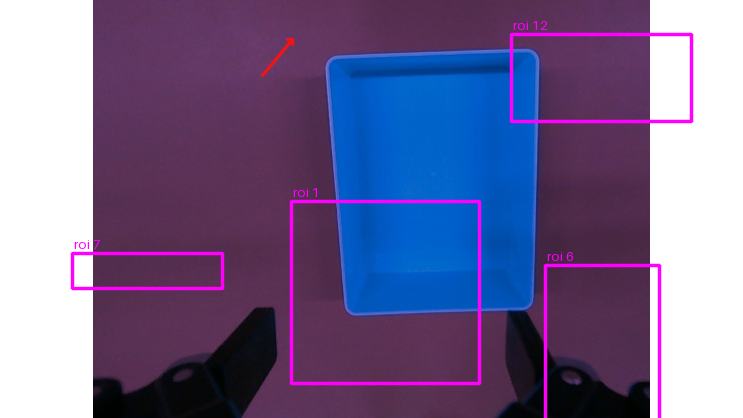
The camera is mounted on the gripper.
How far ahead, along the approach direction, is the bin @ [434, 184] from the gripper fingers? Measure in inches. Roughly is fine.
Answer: About 16 in
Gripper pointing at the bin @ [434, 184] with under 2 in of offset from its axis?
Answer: Yep
